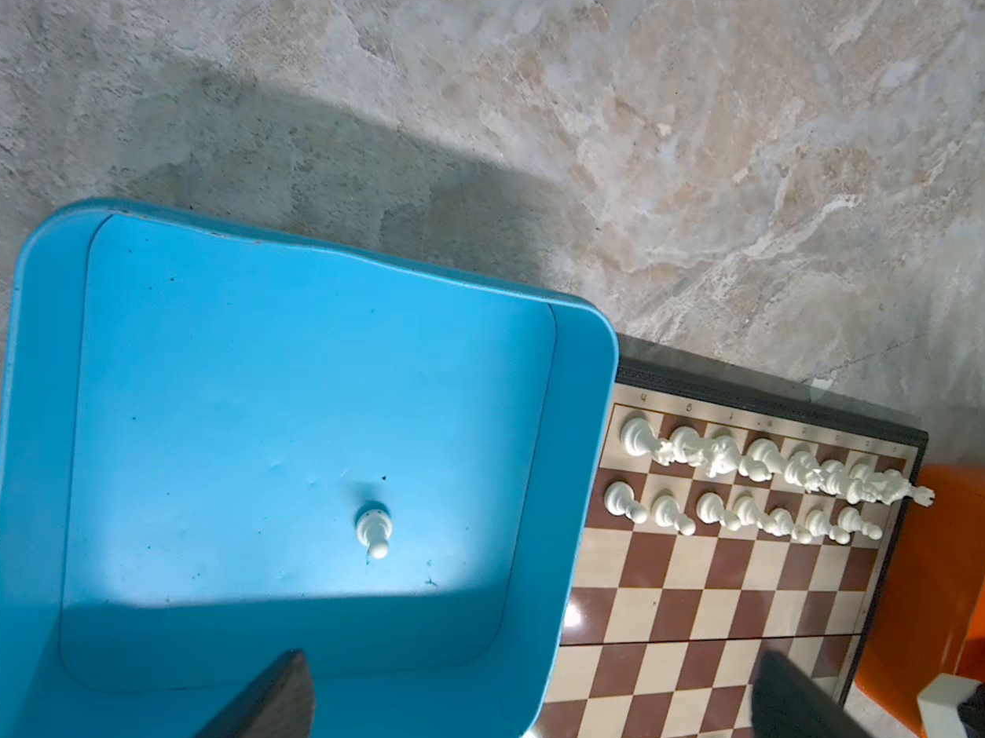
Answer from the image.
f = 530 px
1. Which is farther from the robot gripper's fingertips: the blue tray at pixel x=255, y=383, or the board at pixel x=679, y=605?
the board
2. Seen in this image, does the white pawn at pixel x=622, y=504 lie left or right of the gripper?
right
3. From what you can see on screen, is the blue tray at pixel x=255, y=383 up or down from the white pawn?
up
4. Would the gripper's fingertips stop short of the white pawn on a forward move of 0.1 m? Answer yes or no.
yes
